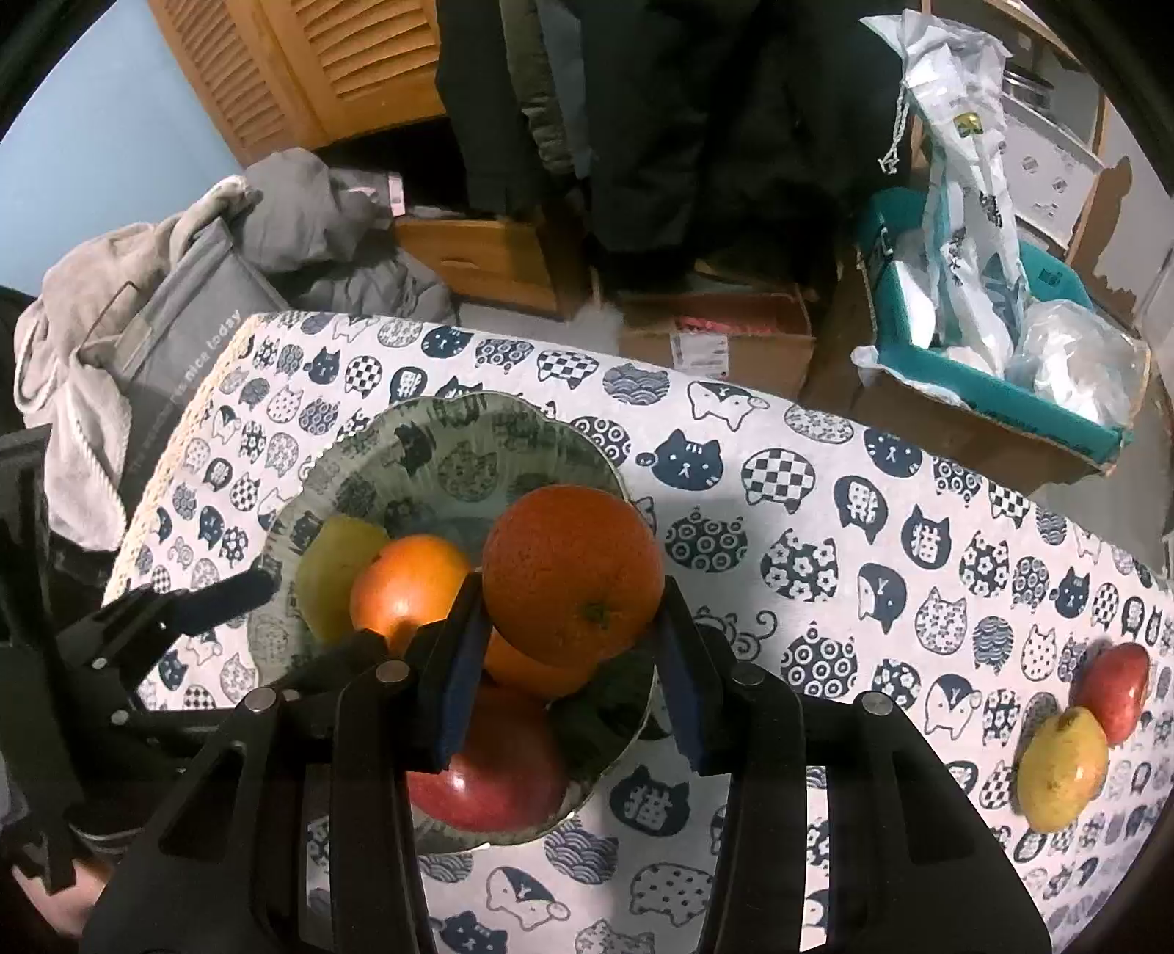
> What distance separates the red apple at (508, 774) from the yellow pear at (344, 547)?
I'd say 15.0cm.
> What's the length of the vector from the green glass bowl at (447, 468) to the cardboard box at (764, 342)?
About 44.7cm apart.
